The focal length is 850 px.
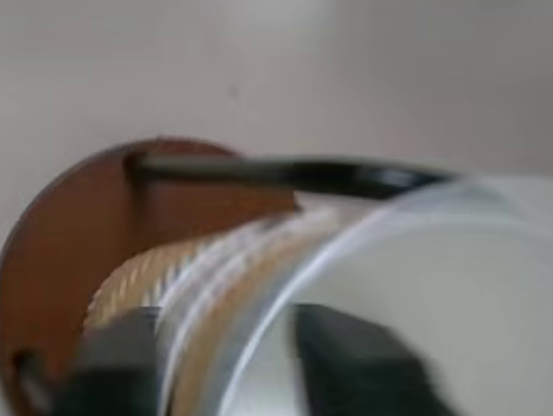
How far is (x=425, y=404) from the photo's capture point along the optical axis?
0.077 meters

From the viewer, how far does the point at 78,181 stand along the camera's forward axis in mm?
233

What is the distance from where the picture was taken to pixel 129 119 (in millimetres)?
247

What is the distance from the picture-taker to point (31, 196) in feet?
0.771

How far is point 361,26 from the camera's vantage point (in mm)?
281

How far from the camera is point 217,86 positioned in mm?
259

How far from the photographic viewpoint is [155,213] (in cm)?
24.3

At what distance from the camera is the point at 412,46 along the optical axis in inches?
11.40

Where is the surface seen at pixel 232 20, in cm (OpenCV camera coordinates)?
(-1.4, -5.7, 26.1)

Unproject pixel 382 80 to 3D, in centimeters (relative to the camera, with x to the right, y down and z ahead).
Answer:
(3.3, -4.1, 28.5)

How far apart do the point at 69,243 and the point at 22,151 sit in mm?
29

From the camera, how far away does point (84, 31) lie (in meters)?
0.240

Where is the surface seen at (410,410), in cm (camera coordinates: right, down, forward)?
(1.2, 1.8, 7.6)
